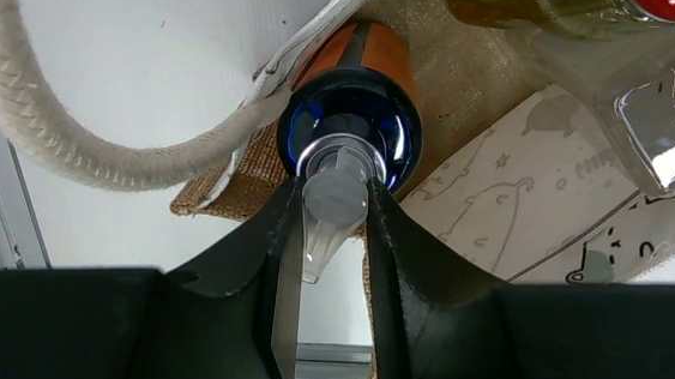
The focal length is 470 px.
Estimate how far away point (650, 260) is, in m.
0.158
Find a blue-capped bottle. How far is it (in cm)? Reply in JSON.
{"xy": [349, 125], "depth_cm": 15.5}
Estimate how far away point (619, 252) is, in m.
0.168
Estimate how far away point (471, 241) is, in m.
0.223
